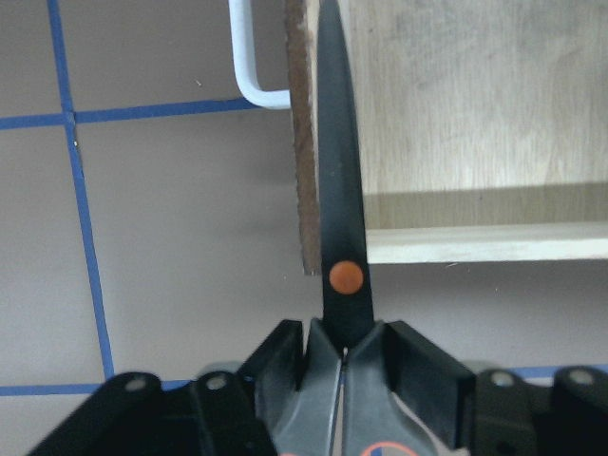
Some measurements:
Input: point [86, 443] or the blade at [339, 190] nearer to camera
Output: Point [86, 443].
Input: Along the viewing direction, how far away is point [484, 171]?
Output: 247 mm.
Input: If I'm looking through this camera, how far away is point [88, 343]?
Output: 392 mm.
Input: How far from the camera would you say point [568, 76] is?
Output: Roughly 237 mm.
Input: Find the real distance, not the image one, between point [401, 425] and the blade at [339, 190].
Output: Looks like 72 mm.
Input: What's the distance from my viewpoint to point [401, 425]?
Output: Estimated at 126 mm.
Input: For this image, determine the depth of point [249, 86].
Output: The camera is 255 mm from point [249, 86].
